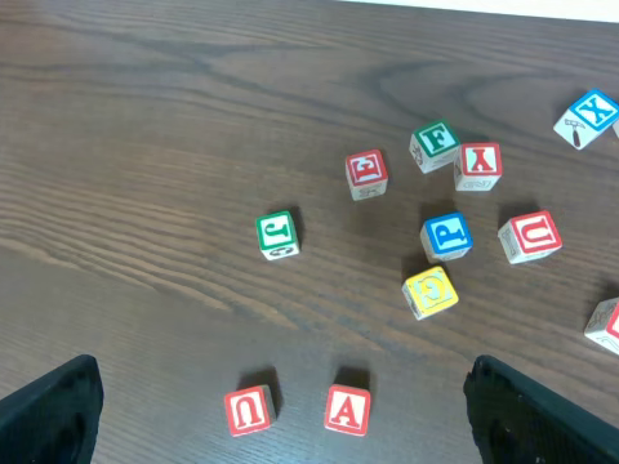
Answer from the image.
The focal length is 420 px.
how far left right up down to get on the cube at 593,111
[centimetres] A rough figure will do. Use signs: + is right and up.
26, 1

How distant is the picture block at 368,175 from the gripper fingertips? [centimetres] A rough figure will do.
28

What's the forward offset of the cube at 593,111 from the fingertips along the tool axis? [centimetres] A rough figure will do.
28

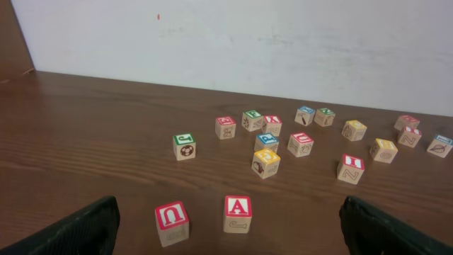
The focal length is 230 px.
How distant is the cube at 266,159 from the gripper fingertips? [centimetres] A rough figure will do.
25

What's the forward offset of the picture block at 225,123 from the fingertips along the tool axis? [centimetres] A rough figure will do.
31

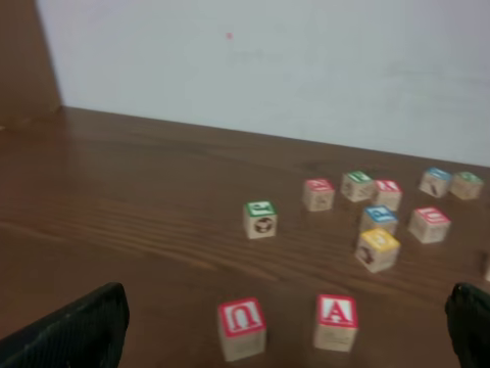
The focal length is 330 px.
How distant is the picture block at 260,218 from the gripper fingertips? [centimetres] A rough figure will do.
27

